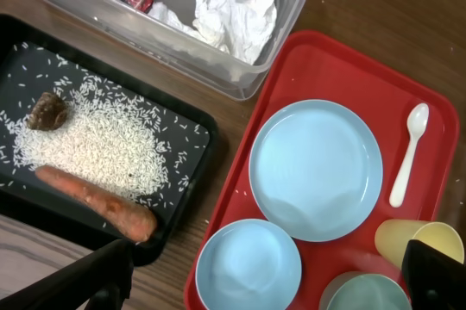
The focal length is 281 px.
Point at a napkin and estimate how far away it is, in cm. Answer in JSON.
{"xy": [230, 21], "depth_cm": 35.2}
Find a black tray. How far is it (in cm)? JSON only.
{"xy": [191, 129], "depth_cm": 35.3}
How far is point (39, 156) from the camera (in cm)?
31.3
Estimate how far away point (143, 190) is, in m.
0.335
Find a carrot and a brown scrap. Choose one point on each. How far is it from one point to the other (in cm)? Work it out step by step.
Carrot: at (96, 201), depth ≈ 30.1 cm
Brown scrap: at (47, 111), depth ≈ 29.5 cm
Gap across the image ≈ 10.8 cm
Depth gap = 30.1 − 29.5 = 0.6 cm
Distance = √(gap across the image² + depth gap²) = √(10.8² + 0.6²) = 10.8 cm
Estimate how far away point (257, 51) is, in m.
0.364
